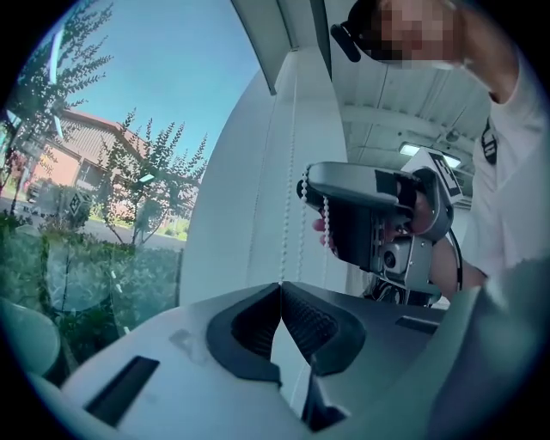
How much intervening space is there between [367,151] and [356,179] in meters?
2.413

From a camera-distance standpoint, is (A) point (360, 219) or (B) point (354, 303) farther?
(A) point (360, 219)

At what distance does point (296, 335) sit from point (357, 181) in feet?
0.418

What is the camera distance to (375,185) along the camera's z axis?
0.084 meters

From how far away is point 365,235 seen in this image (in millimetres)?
119

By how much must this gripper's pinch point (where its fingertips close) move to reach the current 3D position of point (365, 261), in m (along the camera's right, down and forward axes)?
(0.087, -0.009, 0.010)

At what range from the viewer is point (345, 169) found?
93 mm

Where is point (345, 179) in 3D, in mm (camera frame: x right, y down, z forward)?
(54, -33, 93)

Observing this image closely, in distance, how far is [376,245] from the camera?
0.374ft

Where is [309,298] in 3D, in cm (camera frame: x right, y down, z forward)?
(2.1, 4.9, 7.3)

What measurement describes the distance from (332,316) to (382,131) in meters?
2.265

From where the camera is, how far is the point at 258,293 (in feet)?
0.267

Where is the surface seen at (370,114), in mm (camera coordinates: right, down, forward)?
(1059, -1199, 1023)

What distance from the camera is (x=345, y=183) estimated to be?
93mm

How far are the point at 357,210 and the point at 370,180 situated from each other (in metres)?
0.043

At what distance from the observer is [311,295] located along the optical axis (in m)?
0.076

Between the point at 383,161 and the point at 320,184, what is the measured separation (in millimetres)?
2701

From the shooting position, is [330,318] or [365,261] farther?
[365,261]

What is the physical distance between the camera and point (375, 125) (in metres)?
1.230

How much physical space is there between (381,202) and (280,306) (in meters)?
0.116

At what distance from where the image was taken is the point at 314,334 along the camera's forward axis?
0.062 m

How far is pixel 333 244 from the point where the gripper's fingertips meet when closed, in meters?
0.064
